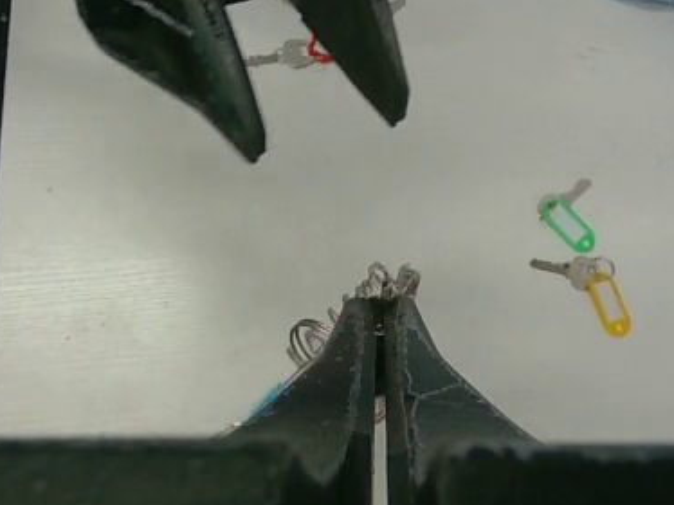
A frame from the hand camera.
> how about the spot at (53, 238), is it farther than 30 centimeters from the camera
Yep.
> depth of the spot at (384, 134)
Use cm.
52.7 centimeters.
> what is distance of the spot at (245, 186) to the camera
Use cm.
50.2 centimeters.
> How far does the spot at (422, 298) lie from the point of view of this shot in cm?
49.0 centimeters.
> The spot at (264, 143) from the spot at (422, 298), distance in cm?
31.9 centimeters.
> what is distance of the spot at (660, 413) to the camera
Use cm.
48.3 centimeters.
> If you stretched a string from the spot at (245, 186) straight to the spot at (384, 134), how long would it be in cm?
11.1 centimeters.
